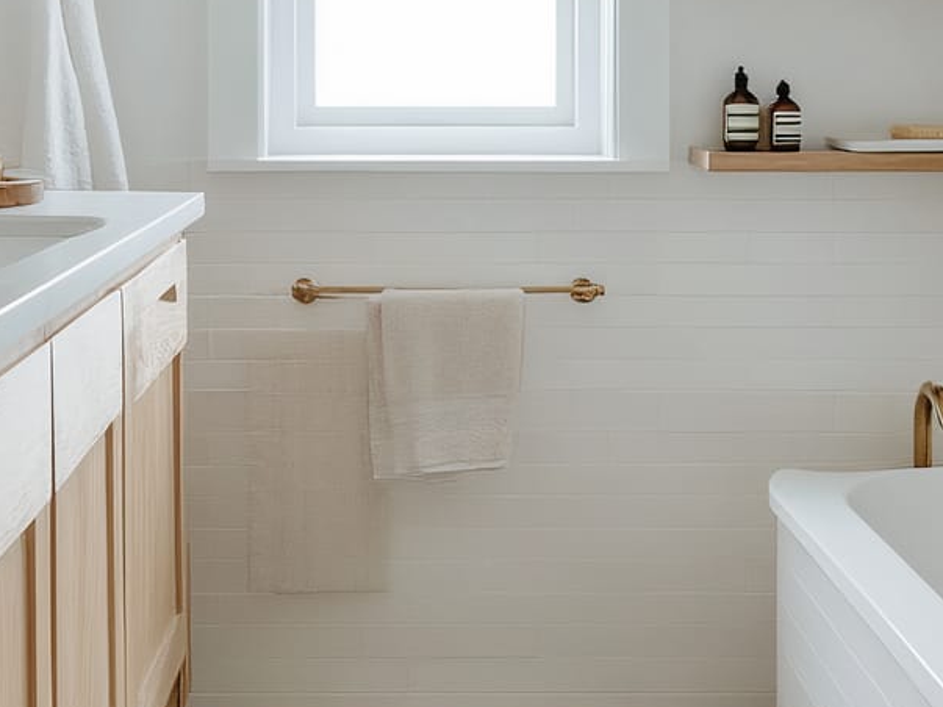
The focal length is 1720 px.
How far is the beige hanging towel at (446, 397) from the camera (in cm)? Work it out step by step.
Edge pixels: (442, 291), (442, 476)
True span ≈ 32.9 cm
Span in pixels = 476 - 291 = 185 px
Depth = focal length · true span / span in pixels = 1720 · 32.9 / 185 = 305.9 cm
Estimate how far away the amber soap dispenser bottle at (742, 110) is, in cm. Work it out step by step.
Edge pixels: (743, 67), (740, 153)
True span ≈ 15.3 cm
Span in pixels = √((743 - 740)² + (153 - 67)²) = 86 px
Depth = focal length · true span / span in pixels = 1720 · 15.3 / 86 = 306.0 cm
